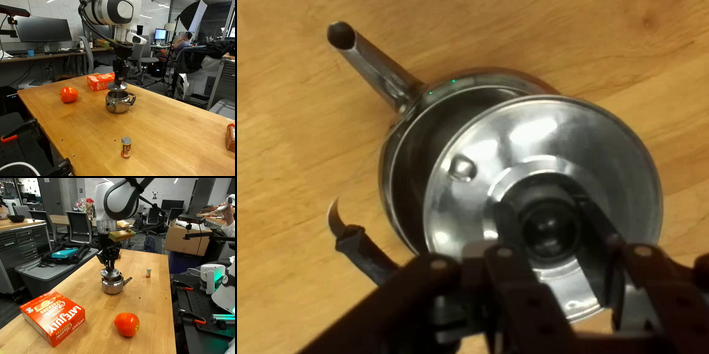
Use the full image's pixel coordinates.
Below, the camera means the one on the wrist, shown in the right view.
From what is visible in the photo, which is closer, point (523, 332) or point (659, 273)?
point (523, 332)

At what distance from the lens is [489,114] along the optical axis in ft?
0.57

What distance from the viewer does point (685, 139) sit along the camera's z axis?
11.39 inches

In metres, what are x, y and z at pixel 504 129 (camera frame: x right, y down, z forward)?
(0.012, -0.018, 0.173)

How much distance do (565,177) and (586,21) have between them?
0.459 ft

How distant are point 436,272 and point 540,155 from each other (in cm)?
7.6

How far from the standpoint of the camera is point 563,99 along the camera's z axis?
0.17 m

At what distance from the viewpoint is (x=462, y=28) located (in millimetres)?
270

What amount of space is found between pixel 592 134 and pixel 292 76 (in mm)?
187

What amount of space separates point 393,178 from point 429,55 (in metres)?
0.11

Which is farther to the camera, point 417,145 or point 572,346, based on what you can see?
point 417,145

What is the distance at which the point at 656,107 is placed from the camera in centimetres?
28.4

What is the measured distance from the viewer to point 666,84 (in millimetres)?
282

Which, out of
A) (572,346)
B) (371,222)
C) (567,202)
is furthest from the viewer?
(371,222)

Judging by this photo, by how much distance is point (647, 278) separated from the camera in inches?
4.52

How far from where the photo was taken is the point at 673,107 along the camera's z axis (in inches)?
11.21

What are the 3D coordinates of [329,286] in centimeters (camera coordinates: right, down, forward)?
(-9.6, 7.3, 30.0)
